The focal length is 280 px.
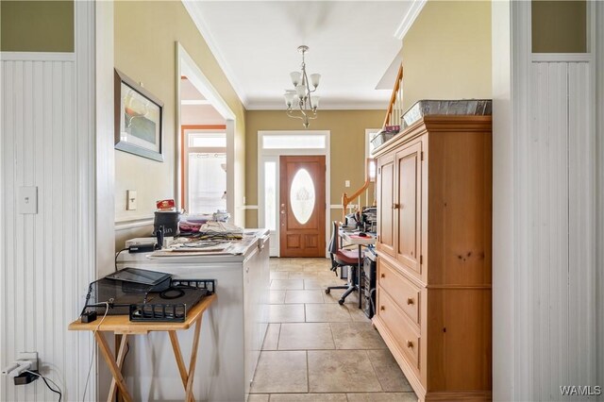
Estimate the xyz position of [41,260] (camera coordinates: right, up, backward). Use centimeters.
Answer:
(-128, -29, -139)

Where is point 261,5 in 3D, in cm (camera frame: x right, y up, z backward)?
(-38, 186, -271)

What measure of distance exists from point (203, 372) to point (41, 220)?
1.12 meters

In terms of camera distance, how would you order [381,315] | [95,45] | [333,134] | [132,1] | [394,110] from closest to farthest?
[95,45]
[132,1]
[381,315]
[394,110]
[333,134]

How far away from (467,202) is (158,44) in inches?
92.8

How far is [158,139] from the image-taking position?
2.09m

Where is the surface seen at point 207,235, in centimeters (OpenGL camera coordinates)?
(-69, -25, -206)

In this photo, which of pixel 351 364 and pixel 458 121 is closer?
pixel 458 121

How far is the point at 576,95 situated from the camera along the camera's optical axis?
1384 mm

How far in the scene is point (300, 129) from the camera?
5.68m

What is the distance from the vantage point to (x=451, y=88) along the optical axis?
2229mm

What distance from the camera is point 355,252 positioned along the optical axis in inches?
131

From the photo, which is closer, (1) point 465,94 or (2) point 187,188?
(1) point 465,94

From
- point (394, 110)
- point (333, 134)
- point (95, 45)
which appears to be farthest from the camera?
point (333, 134)

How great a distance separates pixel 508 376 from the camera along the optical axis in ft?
4.58

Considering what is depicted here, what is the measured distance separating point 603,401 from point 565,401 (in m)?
0.19

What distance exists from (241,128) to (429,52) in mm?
3429

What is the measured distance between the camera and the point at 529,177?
137 centimetres

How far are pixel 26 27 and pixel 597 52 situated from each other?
276 centimetres

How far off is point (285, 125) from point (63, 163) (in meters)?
4.59

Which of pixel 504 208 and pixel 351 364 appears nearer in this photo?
pixel 504 208

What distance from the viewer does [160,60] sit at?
216 centimetres

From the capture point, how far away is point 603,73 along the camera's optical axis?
1.35m
